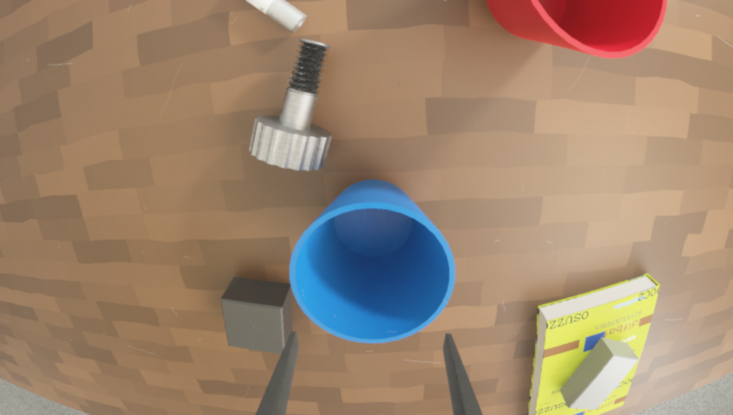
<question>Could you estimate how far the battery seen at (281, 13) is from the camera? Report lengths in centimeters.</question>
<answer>Depth: 19.9 cm.</answer>
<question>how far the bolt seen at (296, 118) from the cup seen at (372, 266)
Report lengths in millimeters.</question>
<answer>Around 116 mm, point to point.</answer>
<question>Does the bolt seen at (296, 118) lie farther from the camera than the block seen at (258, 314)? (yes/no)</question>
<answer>No.</answer>
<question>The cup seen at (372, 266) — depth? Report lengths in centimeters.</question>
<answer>Close to 25.9 cm.</answer>
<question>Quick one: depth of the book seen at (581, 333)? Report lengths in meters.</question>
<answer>Approximately 0.273 m.</answer>
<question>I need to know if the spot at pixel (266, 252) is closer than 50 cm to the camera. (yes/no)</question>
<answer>Yes.</answer>
